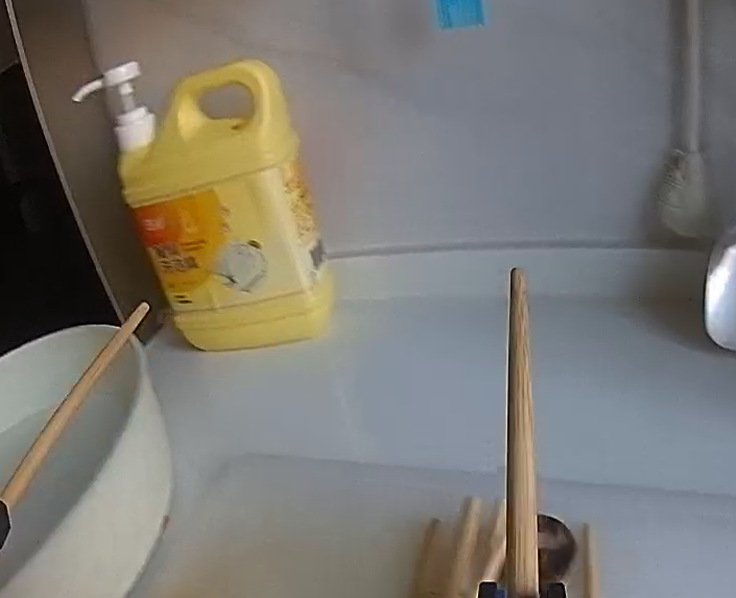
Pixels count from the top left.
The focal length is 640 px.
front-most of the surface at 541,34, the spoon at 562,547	The spoon at 562,547.
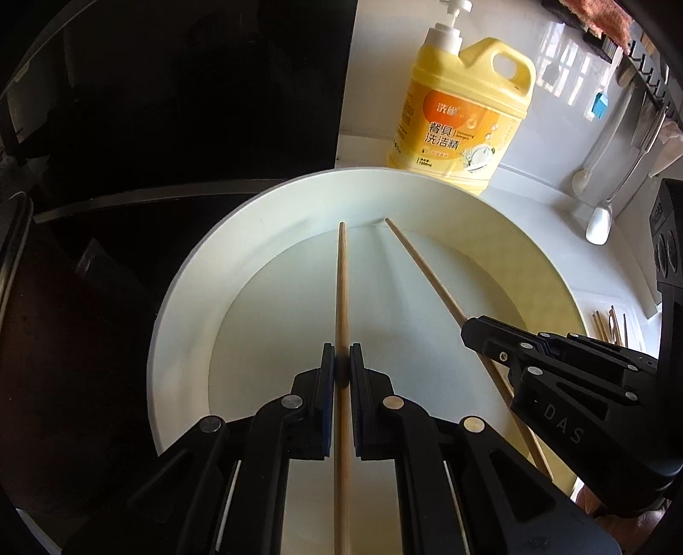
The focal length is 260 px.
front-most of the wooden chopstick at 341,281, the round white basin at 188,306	The round white basin.
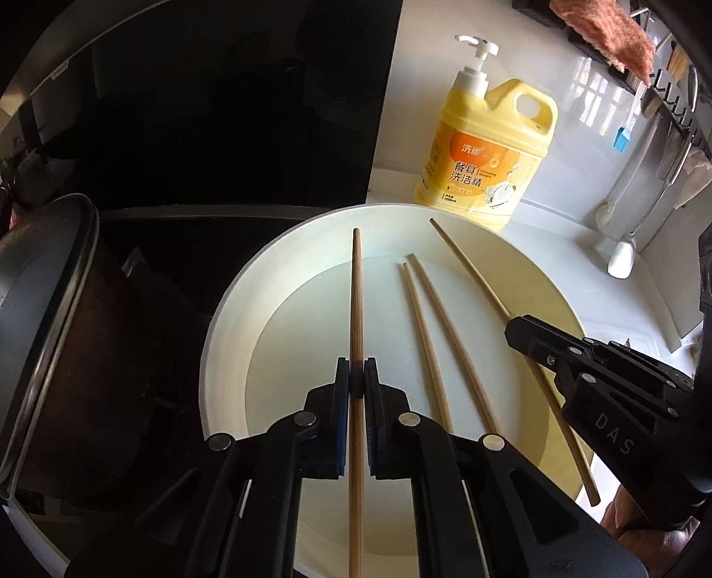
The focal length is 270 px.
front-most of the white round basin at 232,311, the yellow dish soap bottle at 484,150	The white round basin.
